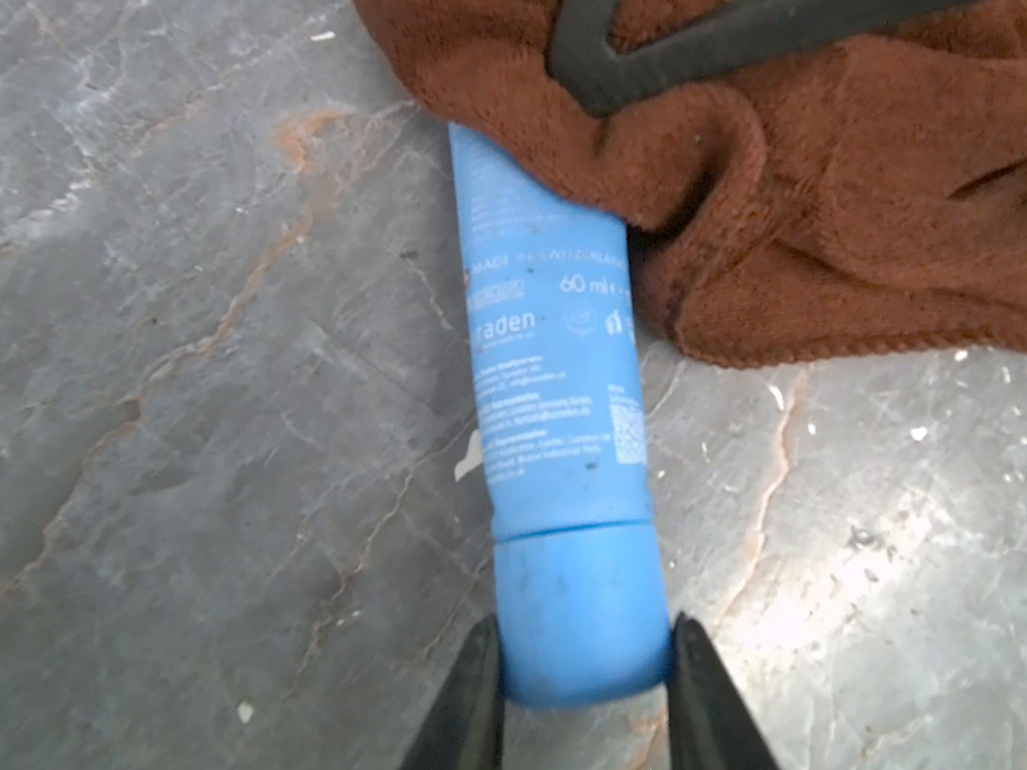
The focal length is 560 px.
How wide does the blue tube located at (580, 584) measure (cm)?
Approximately 2.9 cm
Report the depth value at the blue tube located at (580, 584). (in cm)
Approximately 8.3 cm
